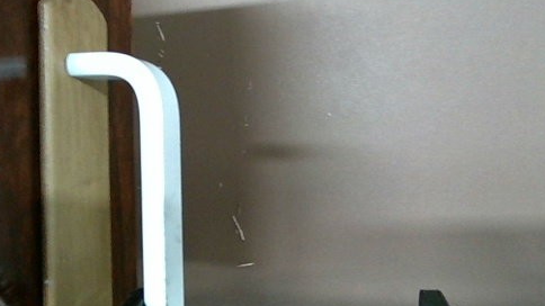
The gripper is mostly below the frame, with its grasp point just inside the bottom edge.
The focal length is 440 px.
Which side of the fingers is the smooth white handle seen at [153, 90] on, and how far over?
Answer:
Should be 1.6 inches left.
